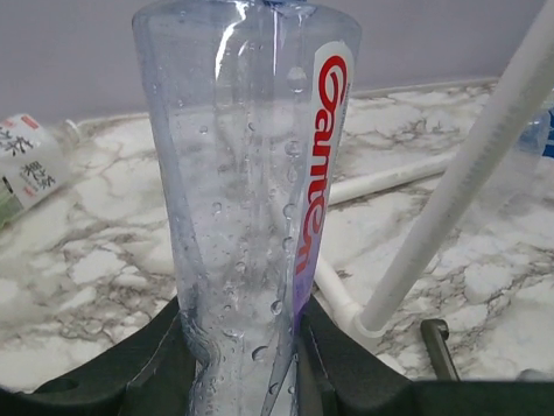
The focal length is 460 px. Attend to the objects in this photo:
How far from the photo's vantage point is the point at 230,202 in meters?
0.10

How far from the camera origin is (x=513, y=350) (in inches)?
19.76

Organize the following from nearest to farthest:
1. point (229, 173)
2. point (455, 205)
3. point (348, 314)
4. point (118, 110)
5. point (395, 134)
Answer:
point (229, 173), point (455, 205), point (348, 314), point (118, 110), point (395, 134)

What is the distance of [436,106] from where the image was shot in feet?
2.60

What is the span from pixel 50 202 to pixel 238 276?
1.757ft

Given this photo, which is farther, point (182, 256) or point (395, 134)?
point (395, 134)

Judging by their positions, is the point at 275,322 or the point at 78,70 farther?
the point at 78,70

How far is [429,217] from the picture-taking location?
31.9 centimetres

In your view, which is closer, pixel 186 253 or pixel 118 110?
pixel 186 253

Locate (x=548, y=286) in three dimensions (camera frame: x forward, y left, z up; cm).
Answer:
(56.6, -33.8, -9.7)

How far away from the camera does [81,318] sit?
1.533 feet

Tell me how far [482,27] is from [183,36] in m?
0.83

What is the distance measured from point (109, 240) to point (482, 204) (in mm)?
483

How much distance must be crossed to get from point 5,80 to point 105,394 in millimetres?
657

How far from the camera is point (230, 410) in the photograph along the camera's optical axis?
117 mm

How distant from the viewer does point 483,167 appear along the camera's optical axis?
0.904 ft

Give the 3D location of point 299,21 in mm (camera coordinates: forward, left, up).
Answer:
(89, -4, 35)

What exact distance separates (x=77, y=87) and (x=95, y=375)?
0.64 metres

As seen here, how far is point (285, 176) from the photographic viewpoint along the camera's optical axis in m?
0.10

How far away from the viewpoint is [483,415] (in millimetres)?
32

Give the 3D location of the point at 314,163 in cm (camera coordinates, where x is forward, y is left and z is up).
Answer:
(9.8, -0.8, 0.9)

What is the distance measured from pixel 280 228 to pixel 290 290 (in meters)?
0.02

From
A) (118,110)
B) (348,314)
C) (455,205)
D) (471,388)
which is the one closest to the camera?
(471,388)
